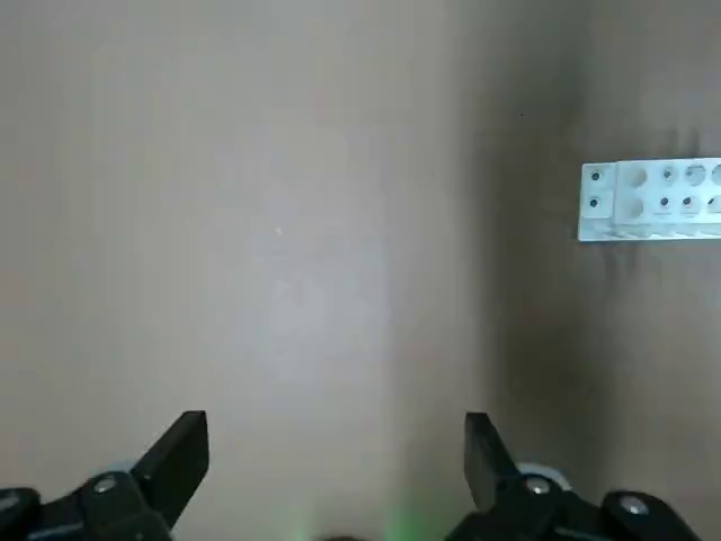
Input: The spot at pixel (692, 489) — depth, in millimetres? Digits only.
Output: 645
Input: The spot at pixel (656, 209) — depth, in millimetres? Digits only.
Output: 517
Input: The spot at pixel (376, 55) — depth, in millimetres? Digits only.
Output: 545
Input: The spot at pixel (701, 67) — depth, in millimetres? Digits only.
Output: 524
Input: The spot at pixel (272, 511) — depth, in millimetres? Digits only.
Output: 703
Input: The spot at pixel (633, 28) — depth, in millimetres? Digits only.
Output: 520
